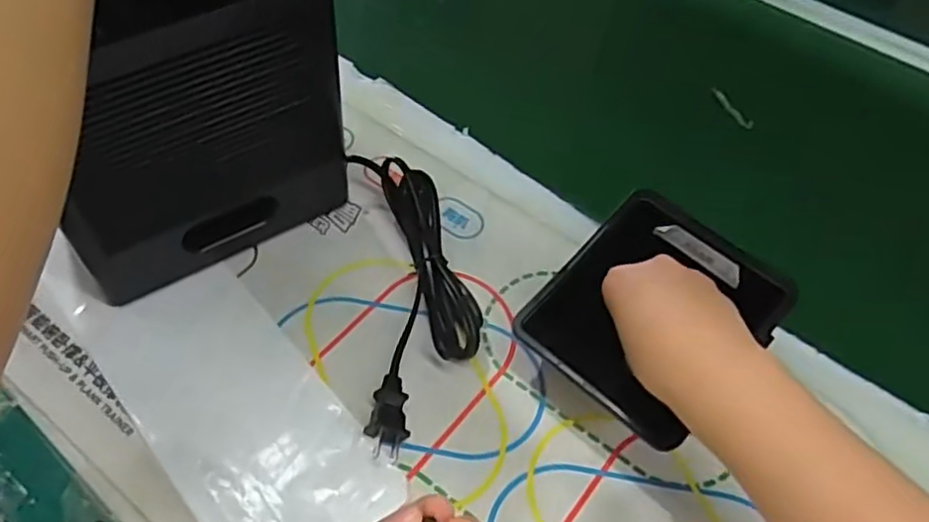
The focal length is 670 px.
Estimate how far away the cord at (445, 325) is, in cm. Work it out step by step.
Endpoints: (374, 160), (393, 460)
Physical size ≈ 20.3 cm
Apparent size = √((393 − 374)² + (460 − 160)²) = 301 px
Distance = focal length × physical size ÷ apparent size = 670 × 20.3 ÷ 301 = 45.2 cm
